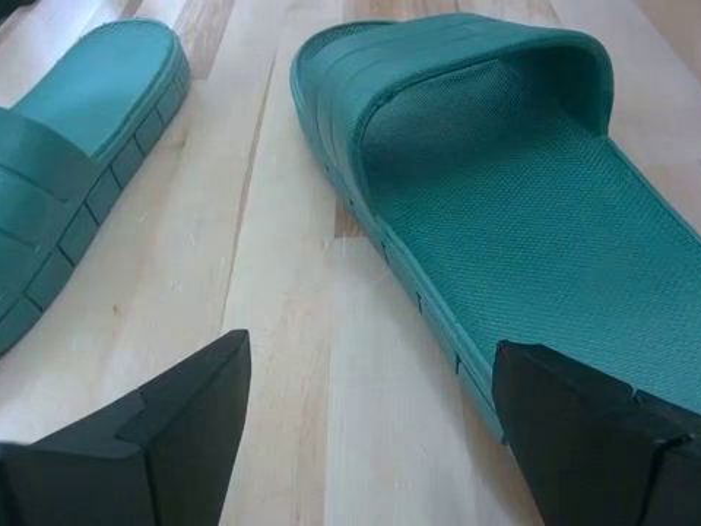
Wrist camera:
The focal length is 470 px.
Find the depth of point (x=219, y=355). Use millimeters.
88
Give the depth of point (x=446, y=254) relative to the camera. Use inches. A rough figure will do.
7
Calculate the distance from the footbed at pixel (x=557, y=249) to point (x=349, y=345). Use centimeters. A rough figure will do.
8
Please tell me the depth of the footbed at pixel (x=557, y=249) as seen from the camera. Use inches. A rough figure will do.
6
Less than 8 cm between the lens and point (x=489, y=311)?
no
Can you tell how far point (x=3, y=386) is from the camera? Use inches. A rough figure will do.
7
